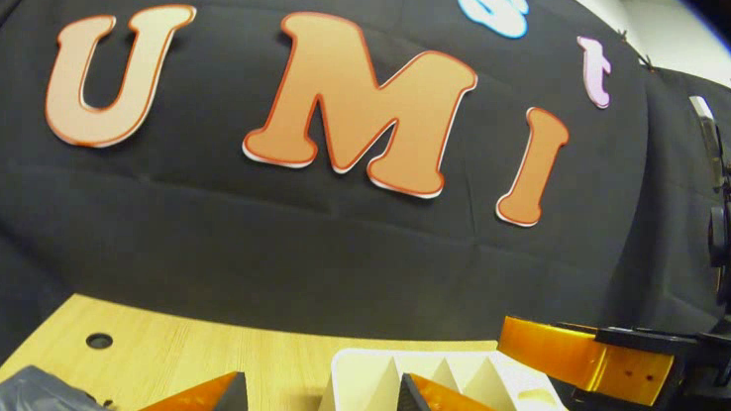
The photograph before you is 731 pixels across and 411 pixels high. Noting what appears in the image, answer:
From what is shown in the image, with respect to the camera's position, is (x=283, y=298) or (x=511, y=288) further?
(x=511, y=288)

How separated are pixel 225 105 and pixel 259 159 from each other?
0.392 ft

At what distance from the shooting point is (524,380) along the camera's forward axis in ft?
1.100

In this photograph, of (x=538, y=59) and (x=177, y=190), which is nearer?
(x=177, y=190)

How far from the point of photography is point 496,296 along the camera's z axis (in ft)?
2.261

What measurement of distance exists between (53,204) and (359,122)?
0.625 m

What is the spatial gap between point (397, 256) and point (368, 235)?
0.079 meters

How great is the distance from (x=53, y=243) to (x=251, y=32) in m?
0.615

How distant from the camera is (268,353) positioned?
490 millimetres

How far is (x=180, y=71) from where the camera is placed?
412 millimetres

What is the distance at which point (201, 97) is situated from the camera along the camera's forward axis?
43.4 centimetres

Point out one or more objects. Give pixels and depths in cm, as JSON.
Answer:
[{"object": "wooden table", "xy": [274, 363], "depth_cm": 46.4}]

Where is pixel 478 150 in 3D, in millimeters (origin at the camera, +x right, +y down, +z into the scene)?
(224, -128, 585)

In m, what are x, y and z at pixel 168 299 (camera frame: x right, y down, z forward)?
(-0.388, 0.203, 0.506)

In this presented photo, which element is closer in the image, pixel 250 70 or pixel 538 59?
pixel 250 70

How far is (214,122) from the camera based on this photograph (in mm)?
450

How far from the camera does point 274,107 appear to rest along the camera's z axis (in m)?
0.466

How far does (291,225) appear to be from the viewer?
52.6cm
